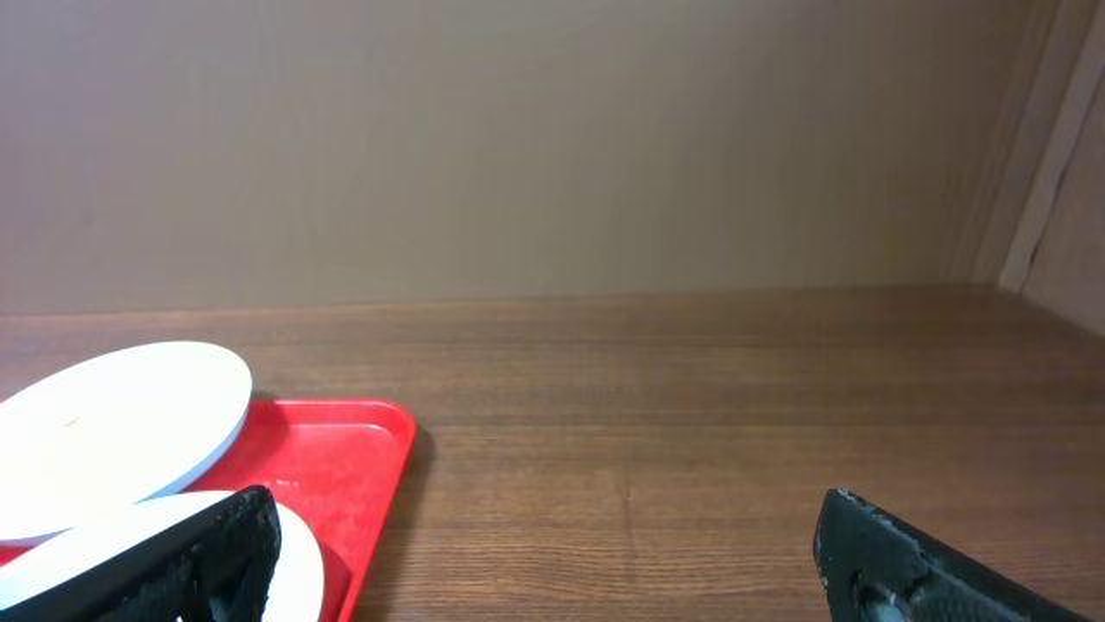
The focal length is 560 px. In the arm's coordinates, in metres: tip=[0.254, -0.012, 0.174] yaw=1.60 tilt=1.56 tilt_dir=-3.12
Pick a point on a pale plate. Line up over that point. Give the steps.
Pale plate: pixel (116, 429)
Where the gripper would land: below the picture
Error right in the picture ≈ -0.316 m
Error up in the picture ≈ 0.254 m
Picture right, in the arm's axes = (cos(yaw), sin(yaw)) = (cos(1.60), sin(1.60)) = (-0.029, 1.000)
Picture up, in the arm's axes = (-sin(yaw), cos(yaw)) = (-1.000, -0.029)
Move = error right × picture right + error up × picture up = -0.316 × (-0.029, 1.000) + 0.254 × (-1.000, -0.029) = (-0.245, -0.323) m
New position = tip + move = (0.254, -0.012) + (-0.245, -0.323) = (0.009, -0.335) m
Length of the move = √((-0.245)² + (-0.323)²) = 0.405 m
Lined up to begin with (within 0.02 m)? 0.405 ≥ 0.02, so no
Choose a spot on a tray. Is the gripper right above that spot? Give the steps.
Tray: pixel (320, 448)
Where the gripper would land: below the picture
Error right in the picture ≈ -0.166 m
Error up in the picture ≈ 0.246 m
Picture right, in the arm's axes = (cos(yaw), sin(yaw)) = (cos(1.60), sin(1.60)) = (-0.029, 1.000)
Picture up, in the arm's axes = (-sin(yaw), cos(yaw)) = (-1.000, -0.029)
Move = error right × picture right + error up × picture up = -0.166 × (-0.029, 1.000) + 0.246 × (-1.000, -0.029) = (-0.241, -0.173) m
New position = tip + move = (0.254, -0.012) + (-0.241, -0.173) = (0.013, -0.185) m
Length of the move = √((-0.241)² + (-0.173)²) = 0.297 m
Lined up (within 0.02 m)? 0.297 ≥ 0.02, so no
